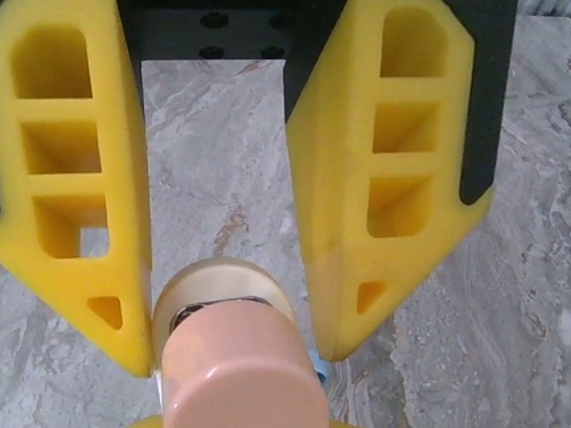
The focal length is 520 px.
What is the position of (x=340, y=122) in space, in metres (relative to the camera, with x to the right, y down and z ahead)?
(0.009, -0.015, 0.087)

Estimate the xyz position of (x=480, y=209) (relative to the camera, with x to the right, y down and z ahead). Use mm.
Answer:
(33, -1, 90)

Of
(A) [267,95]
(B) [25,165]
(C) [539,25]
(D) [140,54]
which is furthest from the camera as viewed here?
(C) [539,25]

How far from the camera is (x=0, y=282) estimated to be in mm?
337

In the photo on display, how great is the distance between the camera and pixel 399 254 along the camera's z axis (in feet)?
0.290

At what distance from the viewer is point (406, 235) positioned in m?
0.092

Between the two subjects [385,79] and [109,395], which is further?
[109,395]

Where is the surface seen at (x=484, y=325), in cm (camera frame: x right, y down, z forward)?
(14.5, 8.2, 38.4)

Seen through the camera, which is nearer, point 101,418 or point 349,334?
point 349,334

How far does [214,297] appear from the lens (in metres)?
0.088

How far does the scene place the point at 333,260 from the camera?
0.300 ft

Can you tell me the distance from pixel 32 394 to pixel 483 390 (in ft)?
0.956

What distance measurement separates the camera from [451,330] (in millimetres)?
376

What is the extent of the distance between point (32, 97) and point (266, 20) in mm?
62

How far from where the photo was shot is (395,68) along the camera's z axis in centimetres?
9.4

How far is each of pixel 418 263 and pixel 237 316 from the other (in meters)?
0.035

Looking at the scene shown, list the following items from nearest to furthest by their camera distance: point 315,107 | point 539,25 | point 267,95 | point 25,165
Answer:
point 25,165 < point 315,107 < point 267,95 < point 539,25

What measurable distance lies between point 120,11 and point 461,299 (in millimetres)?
366

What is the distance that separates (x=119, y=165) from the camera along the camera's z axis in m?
0.076

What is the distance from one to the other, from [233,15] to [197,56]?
0.065ft

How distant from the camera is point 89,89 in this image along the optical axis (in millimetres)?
88

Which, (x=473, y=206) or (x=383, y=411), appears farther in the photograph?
(x=383, y=411)

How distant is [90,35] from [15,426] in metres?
0.285
